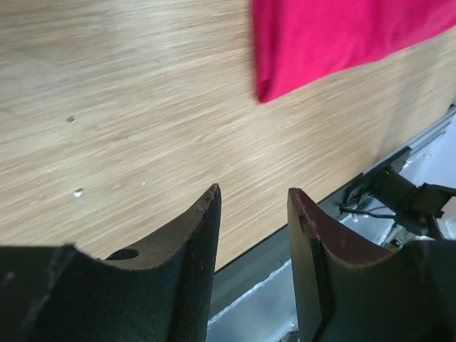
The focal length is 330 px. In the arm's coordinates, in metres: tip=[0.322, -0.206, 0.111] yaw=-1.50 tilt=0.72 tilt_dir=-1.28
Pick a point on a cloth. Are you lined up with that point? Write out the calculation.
Cloth: at (333, 9)
Going straight down, the gripper lands at: (153, 97)
Offset right in the image ~ 0.140 m
Offset up in the image ~ 0.029 m
Image right, in the arm's axes = (cos(yaw), sin(yaw)) = (cos(-1.50), sin(-1.50)) = (0.071, -0.997)
Image up, in the arm's axes = (-sin(yaw), cos(yaw)) = (0.997, 0.071)
Move = offset right * image right + offset up * image up = 0.140 * (0.071, -0.997) + 0.029 * (0.997, 0.071) = (0.039, -0.138) m
Target = tip + move = (0.322, -0.206) + (0.039, -0.138) = (0.361, -0.344) m
Length of the move = sqrt(0.039**2 + (-0.138)**2) = 0.143 m
Lined up (within 0.02 m)? 0.143 >= 0.02, so no
